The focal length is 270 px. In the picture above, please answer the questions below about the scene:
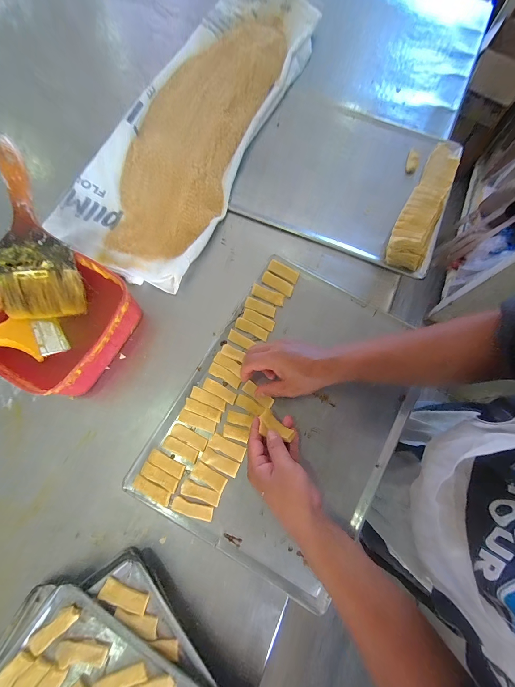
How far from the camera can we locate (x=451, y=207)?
1.372 meters

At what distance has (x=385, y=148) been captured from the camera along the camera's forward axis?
603 millimetres

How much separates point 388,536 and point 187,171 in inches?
28.54

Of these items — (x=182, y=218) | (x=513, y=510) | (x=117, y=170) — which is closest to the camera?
(x=513, y=510)

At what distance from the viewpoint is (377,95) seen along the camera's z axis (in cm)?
67.2

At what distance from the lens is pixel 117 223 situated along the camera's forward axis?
1.732 feet

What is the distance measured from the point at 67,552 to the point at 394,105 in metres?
1.027

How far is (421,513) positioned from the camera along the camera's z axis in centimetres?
29.1

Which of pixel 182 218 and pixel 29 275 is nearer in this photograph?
pixel 29 275

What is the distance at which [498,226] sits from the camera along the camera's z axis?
1.159 meters

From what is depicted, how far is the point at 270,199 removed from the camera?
0.561m

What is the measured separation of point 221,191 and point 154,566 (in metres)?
0.620

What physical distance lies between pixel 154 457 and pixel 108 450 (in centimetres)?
7.2

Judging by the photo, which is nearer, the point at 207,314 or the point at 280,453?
the point at 280,453

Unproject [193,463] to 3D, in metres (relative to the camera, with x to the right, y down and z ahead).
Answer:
(-0.094, 0.182, 0.381)

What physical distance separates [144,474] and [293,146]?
2.223ft

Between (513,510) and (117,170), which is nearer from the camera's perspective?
(513,510)

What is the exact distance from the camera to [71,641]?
279mm

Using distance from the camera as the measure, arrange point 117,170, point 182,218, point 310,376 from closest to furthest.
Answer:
point 310,376
point 182,218
point 117,170

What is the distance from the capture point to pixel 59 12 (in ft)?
2.541

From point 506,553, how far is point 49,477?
532mm

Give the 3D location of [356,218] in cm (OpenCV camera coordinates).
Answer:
(19.5, -23.3, 55.3)

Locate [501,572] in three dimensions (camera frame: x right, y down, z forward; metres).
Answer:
(0.179, 0.168, 0.169)
